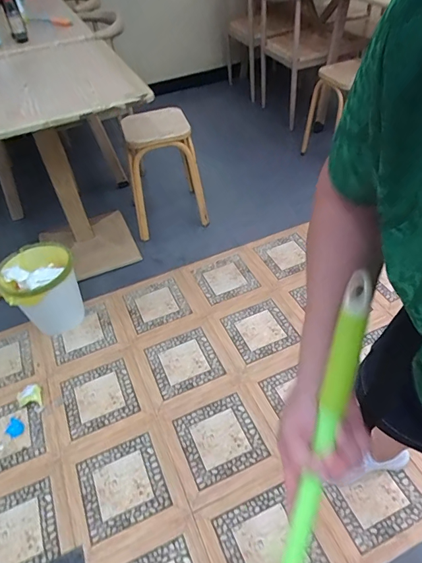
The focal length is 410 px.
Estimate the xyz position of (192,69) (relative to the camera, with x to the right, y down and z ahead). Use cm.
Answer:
(-11.6, -136.1, 260.8)

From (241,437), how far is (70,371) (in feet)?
2.002

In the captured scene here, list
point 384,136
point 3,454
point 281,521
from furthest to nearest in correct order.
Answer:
point 3,454 → point 281,521 → point 384,136

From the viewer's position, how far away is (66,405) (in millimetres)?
1283

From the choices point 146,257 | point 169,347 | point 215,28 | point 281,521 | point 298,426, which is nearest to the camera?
point 298,426

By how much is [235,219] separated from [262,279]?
434 mm

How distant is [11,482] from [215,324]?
775mm

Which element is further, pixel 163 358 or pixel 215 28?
pixel 215 28

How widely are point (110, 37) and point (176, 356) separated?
1295 mm

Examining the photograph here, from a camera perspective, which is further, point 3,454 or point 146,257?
point 146,257

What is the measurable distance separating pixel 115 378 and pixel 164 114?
3.346ft

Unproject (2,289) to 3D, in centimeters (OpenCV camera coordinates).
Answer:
(-67.3, 2.7, 131.4)

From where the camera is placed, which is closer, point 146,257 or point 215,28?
point 146,257

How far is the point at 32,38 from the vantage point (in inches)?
59.70

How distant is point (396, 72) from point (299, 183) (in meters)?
1.937

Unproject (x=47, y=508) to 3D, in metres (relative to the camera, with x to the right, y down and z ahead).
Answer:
(-0.437, 0.609, 1.088)

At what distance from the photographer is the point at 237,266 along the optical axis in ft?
5.415

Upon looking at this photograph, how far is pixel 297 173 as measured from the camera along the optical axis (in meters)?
2.105

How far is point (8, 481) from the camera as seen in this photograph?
1139 millimetres

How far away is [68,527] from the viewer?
1.053m

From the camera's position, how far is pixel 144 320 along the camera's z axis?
1.491m

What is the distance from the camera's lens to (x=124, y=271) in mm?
1666

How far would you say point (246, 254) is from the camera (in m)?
1.690
